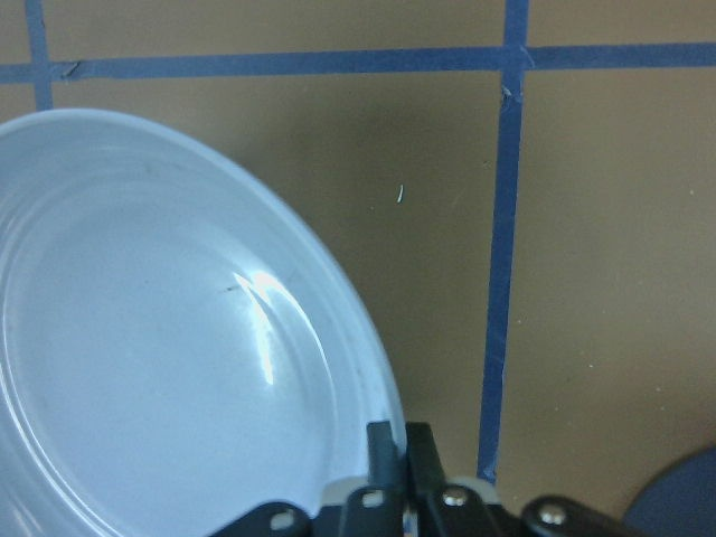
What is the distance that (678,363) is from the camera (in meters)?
0.244

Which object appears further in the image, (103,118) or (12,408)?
(12,408)

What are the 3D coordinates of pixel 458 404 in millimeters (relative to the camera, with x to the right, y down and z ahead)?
(50, 69, 266)

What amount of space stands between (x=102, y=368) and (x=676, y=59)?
263 millimetres

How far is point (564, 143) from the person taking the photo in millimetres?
234

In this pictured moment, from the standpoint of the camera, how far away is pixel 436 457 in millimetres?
135

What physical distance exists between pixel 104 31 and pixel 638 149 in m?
0.261

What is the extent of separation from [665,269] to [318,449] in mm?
176

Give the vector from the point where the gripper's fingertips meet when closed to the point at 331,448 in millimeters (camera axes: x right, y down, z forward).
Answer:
(-22, 4, 19)

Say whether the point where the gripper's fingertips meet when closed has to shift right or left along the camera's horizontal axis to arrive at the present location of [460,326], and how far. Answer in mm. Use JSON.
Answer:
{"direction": "right", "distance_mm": 38}

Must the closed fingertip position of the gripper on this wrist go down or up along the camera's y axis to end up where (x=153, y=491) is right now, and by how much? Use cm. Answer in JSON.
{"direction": "down", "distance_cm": 2.6}

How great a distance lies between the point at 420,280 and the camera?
10.12 inches

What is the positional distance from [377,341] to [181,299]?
0.231 ft

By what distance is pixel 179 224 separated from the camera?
173 millimetres

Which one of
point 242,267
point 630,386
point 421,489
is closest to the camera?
point 421,489

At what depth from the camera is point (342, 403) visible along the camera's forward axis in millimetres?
175

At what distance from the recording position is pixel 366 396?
6.59 inches

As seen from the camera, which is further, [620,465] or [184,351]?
[620,465]

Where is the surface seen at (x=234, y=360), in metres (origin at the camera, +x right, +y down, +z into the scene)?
(-0.044, 0.032, 0.183)

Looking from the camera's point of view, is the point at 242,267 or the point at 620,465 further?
the point at 620,465

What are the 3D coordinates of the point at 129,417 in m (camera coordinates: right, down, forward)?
(-0.086, 0.055, 0.193)

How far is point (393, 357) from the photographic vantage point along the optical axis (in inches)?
10.51

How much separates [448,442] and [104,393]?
0.167m

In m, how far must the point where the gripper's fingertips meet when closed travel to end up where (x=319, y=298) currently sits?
0.055

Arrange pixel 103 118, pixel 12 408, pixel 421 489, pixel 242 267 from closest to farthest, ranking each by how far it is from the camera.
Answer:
pixel 421 489 < pixel 103 118 < pixel 242 267 < pixel 12 408

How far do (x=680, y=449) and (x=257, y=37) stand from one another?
0.933ft

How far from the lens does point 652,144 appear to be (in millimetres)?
229
